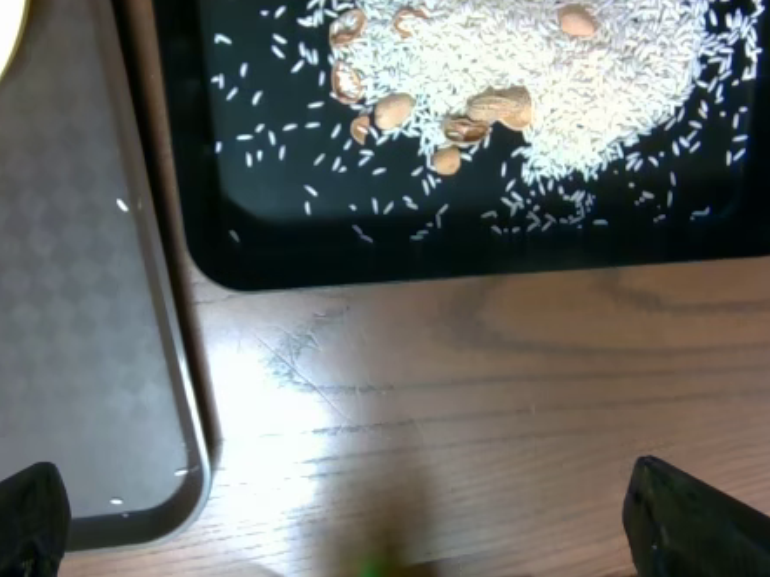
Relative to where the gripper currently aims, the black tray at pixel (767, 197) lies 20.3 cm to the right and 0.6 cm up.
